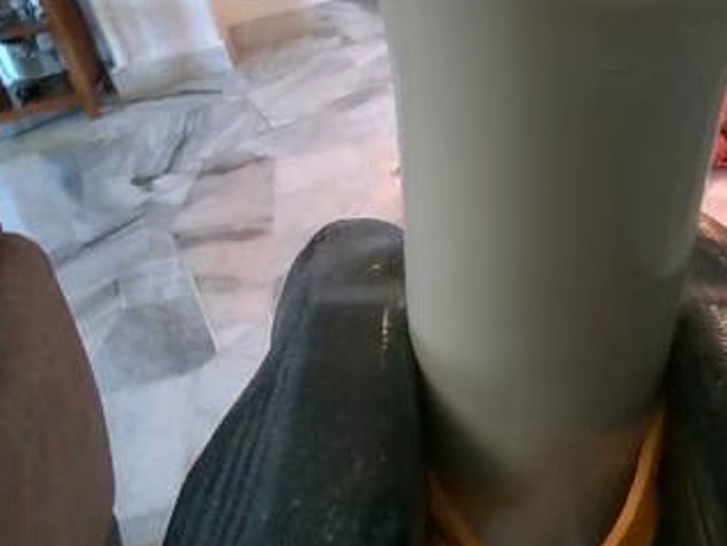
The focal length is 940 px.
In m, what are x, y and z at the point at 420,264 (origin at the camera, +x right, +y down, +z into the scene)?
(0.004, -0.001, 0.066)

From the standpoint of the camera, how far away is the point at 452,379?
6.8cm

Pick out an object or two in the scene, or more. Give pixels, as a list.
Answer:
- cream broom handle (553, 113)

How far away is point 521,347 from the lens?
64 millimetres

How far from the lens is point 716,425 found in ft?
0.203

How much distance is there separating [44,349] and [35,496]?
148 mm

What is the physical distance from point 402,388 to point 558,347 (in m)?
0.011

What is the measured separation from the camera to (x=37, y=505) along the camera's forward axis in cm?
91.0

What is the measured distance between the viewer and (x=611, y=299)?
0.201 ft

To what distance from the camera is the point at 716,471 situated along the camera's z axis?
60mm

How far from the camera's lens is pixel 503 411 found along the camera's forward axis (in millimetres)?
67

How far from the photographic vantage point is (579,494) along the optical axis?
7.1 cm

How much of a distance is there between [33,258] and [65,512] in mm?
259

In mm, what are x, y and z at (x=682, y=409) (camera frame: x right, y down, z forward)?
(23, 10, 65)
